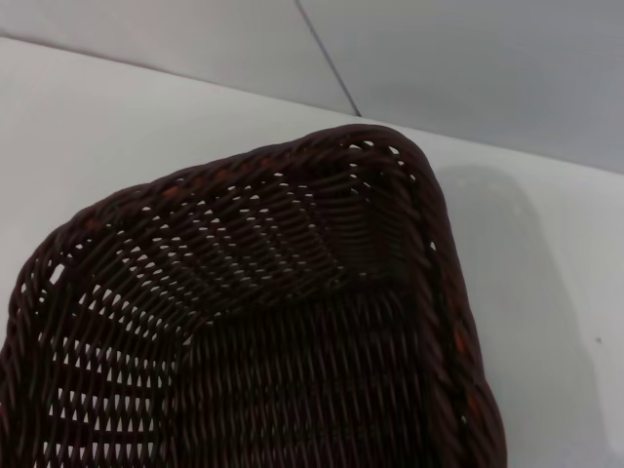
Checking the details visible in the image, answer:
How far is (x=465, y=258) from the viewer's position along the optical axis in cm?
31.5

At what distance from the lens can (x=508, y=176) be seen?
32.7 centimetres

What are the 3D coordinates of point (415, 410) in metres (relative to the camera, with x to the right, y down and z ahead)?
(0.046, 0.084, 0.282)

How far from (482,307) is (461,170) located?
0.268 feet

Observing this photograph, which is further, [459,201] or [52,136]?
[52,136]

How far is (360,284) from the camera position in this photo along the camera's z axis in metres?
0.32

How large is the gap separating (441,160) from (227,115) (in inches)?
6.22

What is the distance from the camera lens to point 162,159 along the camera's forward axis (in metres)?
0.42

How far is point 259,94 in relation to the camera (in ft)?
1.34

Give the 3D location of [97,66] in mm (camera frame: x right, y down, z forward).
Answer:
(-184, -140, 494)

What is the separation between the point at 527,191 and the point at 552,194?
1.2 centimetres

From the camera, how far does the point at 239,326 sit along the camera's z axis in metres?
0.34

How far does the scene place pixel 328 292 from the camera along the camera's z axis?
0.32 metres

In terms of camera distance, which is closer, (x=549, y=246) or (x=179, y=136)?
(x=549, y=246)

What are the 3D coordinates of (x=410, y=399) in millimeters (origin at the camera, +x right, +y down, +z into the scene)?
(44, 79, 286)

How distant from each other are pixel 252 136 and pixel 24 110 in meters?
0.23

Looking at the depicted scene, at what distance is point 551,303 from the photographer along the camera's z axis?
0.953 ft

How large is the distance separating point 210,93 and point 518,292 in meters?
0.26

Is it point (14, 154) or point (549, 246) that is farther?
point (14, 154)

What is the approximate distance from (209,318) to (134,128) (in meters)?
0.18

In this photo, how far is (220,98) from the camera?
425mm
